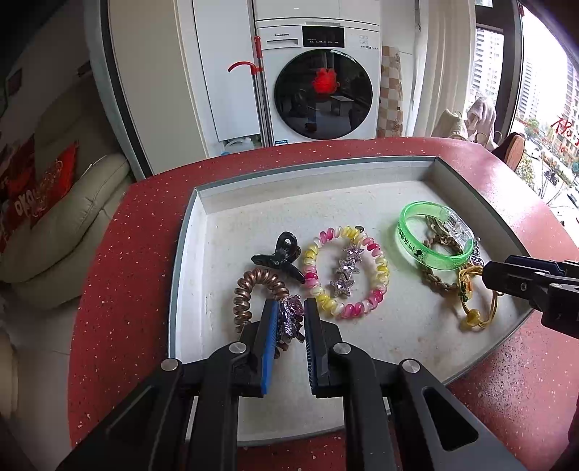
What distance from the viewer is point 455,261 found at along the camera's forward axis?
0.139 metres

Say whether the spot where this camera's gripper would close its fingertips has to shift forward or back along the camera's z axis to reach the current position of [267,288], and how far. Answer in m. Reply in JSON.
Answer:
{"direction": "forward", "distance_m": 0.029}

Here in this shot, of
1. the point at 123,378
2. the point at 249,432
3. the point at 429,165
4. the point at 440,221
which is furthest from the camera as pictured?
the point at 429,165

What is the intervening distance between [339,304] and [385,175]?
17.0 cm

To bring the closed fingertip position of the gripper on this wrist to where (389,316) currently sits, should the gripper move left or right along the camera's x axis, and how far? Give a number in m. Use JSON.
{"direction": "right", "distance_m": 0.067}

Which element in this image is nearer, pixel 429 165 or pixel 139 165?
pixel 429 165

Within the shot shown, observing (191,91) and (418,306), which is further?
(191,91)

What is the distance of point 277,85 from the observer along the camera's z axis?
823mm

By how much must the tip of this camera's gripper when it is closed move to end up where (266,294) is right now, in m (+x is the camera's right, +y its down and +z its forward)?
(-0.018, -0.002, 0.026)

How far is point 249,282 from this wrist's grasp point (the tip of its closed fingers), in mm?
36

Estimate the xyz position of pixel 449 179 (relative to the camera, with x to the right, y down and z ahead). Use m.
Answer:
(0.189, -0.082, 0.211)

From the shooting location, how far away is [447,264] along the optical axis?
0.466 feet

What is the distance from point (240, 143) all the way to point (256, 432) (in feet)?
3.927

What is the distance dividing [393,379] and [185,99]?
0.867 meters

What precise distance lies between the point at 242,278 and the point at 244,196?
10.2 centimetres

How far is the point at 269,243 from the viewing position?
19.0 centimetres

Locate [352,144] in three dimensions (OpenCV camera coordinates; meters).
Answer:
(0.098, -0.168, 0.324)

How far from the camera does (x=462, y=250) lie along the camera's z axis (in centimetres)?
15.8

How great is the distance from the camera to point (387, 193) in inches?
8.89

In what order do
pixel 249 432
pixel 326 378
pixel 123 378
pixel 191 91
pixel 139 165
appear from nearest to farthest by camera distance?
pixel 326 378 → pixel 249 432 → pixel 123 378 → pixel 191 91 → pixel 139 165

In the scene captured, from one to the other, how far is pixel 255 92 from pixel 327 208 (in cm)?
75.8

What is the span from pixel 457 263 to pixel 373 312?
0.081m

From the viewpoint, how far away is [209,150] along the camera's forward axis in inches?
32.08

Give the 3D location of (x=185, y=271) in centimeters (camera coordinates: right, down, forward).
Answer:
(-7.8, 1.7, 15.1)

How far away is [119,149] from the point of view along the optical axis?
2.262 ft

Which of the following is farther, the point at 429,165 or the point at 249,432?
the point at 429,165

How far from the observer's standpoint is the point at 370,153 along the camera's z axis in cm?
30.0
